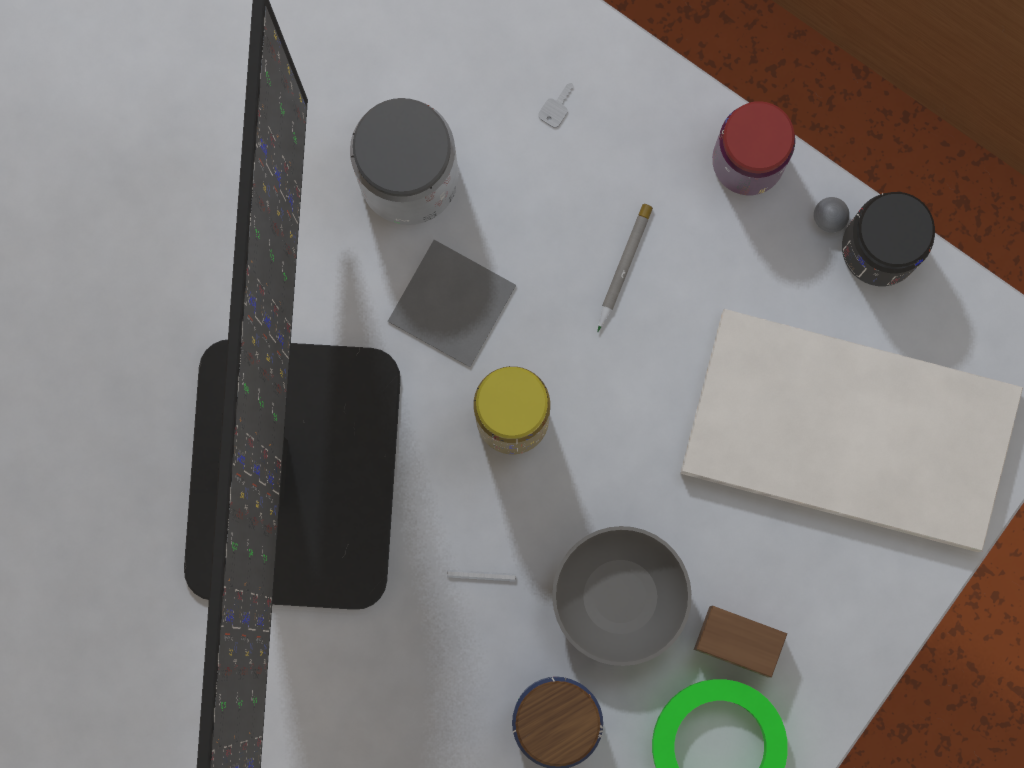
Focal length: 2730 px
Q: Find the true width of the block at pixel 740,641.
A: 0.04 m
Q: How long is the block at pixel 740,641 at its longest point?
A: 0.07 m
